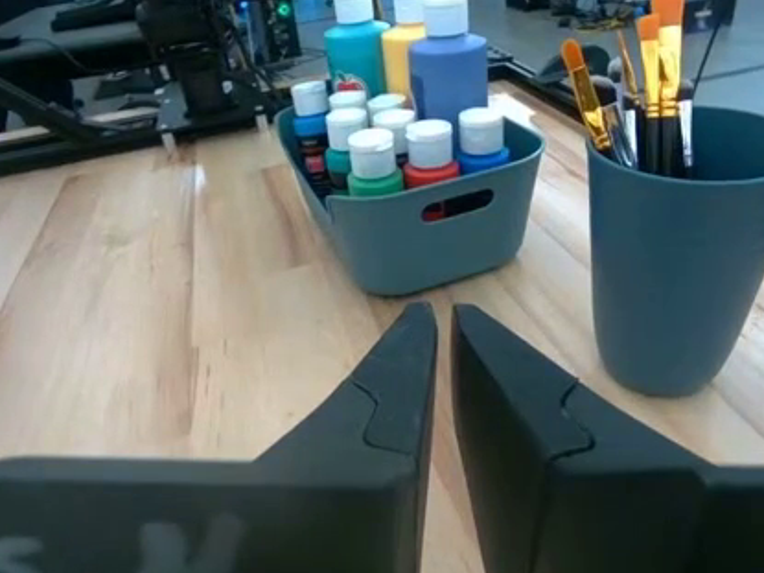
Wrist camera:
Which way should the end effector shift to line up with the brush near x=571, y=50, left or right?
right
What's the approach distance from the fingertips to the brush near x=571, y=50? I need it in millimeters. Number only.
173
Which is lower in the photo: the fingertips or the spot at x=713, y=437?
the spot at x=713, y=437
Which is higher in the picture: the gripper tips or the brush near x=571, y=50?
the brush near x=571, y=50
